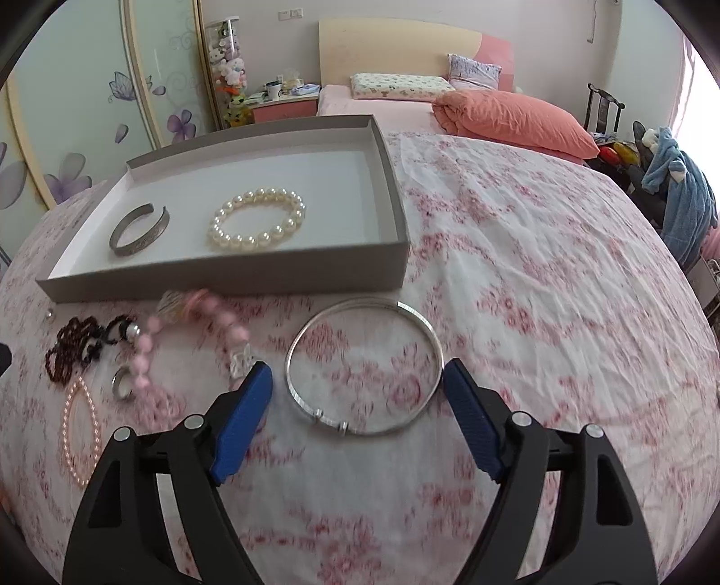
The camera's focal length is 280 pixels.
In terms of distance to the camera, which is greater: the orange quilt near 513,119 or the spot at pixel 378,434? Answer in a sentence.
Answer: Between the orange quilt near 513,119 and the spot at pixel 378,434, the one lying at greater depth is the orange quilt near 513,119.
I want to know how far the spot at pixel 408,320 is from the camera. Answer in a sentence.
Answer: Relative to the camera, the spot at pixel 408,320 sits at a depth of 5 inches.
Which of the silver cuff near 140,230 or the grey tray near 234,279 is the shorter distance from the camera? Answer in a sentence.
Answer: In the comparison between the silver cuff near 140,230 and the grey tray near 234,279, the closer to the camera is the grey tray.
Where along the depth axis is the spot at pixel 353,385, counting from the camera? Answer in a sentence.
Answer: The camera is separated from the spot at pixel 353,385 by 5 inches.
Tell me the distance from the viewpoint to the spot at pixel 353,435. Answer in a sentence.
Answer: The estimated depth of the spot at pixel 353,435 from the camera is 4 inches.
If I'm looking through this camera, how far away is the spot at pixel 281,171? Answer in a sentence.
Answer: Along the camera's viewing axis, the spot at pixel 281,171 is 9 inches out.
